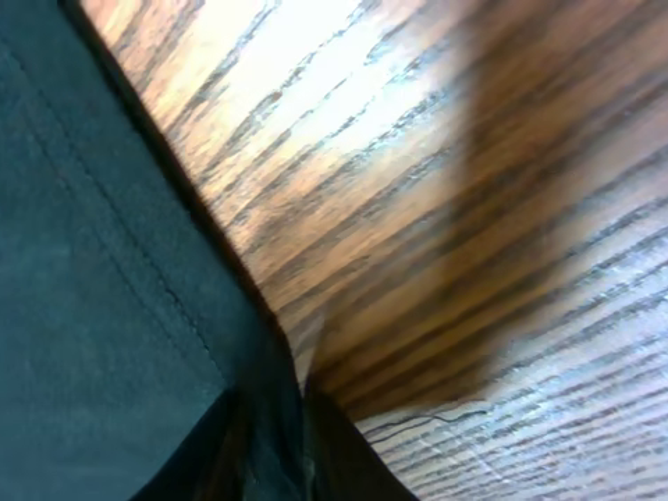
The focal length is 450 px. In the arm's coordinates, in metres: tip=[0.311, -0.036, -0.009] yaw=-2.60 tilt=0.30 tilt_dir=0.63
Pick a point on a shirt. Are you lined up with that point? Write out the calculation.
Shirt: at (2, 209)
Where the gripper would land: (274, 414)
Gap right in the picture: about -0.053 m
Gap up in the picture: about 0.041 m
Picture right, in the arm's axes = (cos(yaw), sin(yaw)) = (cos(-2.60), sin(-2.60)) = (-0.857, -0.516)
Picture up, in the arm's axes = (-sin(yaw), cos(yaw)) = (0.516, -0.857)
Move = gap right * picture right + gap up * picture up = -0.053 * (-0.857, -0.516) + 0.041 * (0.516, -0.857) = (0.067, -0.008) m
Goal = tip + move = (0.311, -0.036) + (0.067, -0.008) = (0.378, -0.044) m
Distance to move = sqrt(0.067^2 + (-0.008)^2) = 0.067 m
Lined up (within 0.02 m)? 0.067 >= 0.02, so no
